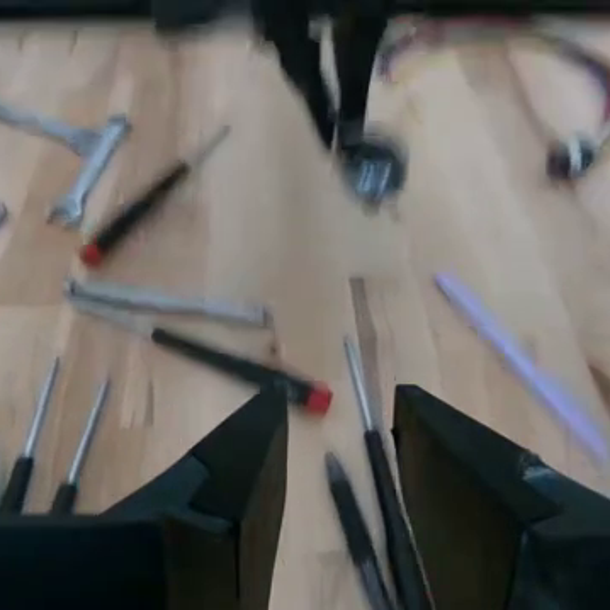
**Question:** Were the red cap at pixel 318,400 swapped with the black-handled screwdriver at pixel 67,495, would the red cap at pixel 318,400 move toward the right side of the frame?
**Answer:** no

**Question:** Should a gripper that must stay clear of the black-handled screwdriver at pixel 67,495 avoid moving left from the red cap at pixel 318,400, as seen by the camera?
**Answer:** yes

